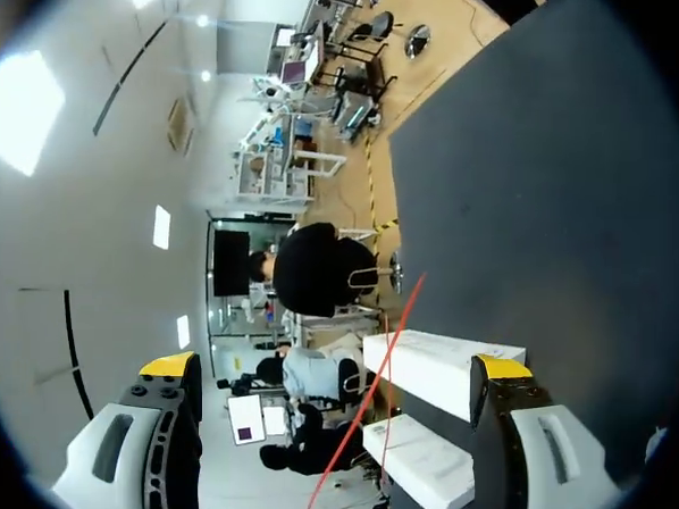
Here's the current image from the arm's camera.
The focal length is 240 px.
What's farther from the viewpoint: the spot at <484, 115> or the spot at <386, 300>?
The spot at <386, 300>.
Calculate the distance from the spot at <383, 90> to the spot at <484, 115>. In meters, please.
2.15 metres.
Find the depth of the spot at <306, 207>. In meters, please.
4.88 metres.
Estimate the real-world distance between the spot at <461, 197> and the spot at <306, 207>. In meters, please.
4.70 metres.
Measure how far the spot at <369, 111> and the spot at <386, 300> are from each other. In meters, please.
1.86 metres.
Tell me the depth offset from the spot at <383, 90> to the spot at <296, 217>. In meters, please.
3.48 metres.
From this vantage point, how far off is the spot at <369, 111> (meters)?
2.13 metres.
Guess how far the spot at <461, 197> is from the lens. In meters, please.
0.35 metres.
